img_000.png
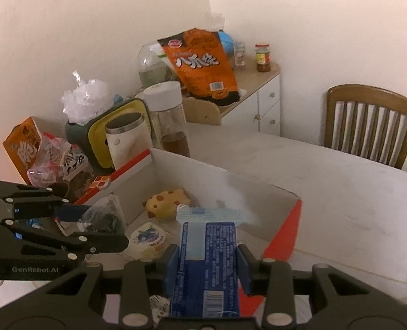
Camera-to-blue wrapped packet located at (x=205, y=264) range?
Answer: 13.1 centimetres
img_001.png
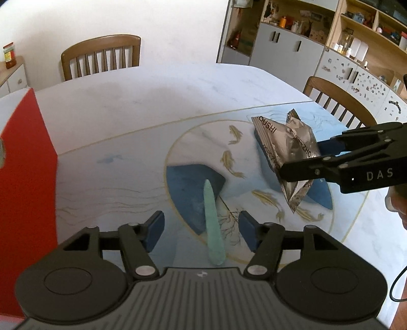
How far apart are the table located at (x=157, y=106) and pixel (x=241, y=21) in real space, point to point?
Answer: 291.0 centimetres
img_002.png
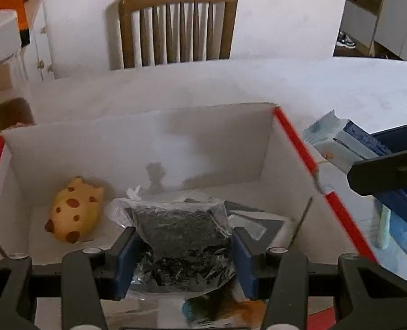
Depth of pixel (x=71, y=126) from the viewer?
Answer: 29.2 centimetres
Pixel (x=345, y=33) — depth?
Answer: 278.4 centimetres
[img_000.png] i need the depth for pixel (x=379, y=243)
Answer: 30.6 centimetres
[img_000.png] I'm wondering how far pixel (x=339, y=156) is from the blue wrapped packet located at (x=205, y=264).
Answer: 49.4 centimetres
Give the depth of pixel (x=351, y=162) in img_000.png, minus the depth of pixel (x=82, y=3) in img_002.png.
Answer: -52.2 centimetres
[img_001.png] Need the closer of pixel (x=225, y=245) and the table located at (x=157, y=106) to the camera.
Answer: pixel (x=225, y=245)
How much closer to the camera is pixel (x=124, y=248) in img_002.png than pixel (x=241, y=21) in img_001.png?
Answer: 206.7 centimetres
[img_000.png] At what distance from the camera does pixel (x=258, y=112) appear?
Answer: 94.2 centimetres
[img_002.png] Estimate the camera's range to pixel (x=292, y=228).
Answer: 32.0 centimetres
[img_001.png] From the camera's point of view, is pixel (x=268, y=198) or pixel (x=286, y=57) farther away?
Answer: pixel (x=286, y=57)
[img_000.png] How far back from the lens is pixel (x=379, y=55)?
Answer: 75.9 centimetres
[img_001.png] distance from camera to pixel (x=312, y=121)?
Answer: 39.6 centimetres
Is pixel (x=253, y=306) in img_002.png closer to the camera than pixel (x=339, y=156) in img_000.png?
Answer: yep
